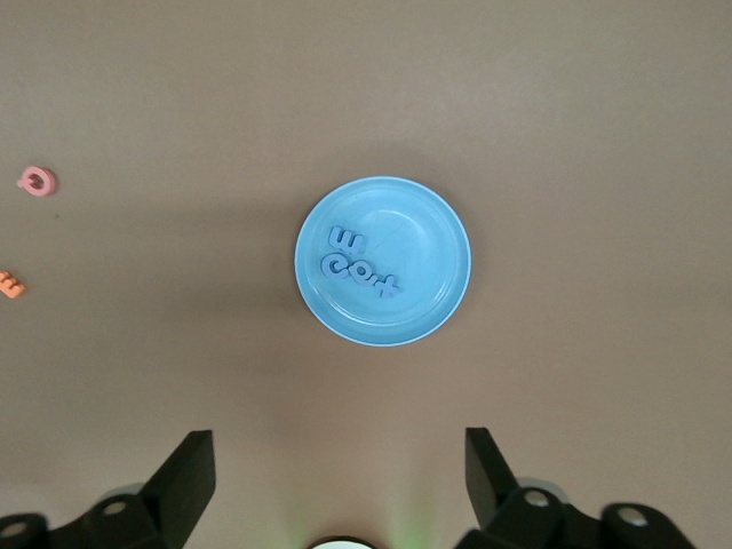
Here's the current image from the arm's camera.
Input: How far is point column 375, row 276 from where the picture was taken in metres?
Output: Approx. 0.523 meters.
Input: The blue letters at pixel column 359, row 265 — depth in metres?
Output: Approx. 0.520 meters.
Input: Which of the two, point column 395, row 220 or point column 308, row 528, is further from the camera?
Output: Point column 308, row 528.
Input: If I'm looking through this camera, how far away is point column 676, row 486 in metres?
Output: Approx. 0.591 meters.
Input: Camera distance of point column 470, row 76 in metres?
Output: Approx. 0.461 meters.
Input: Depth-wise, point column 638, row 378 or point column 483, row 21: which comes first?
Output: Point column 483, row 21.
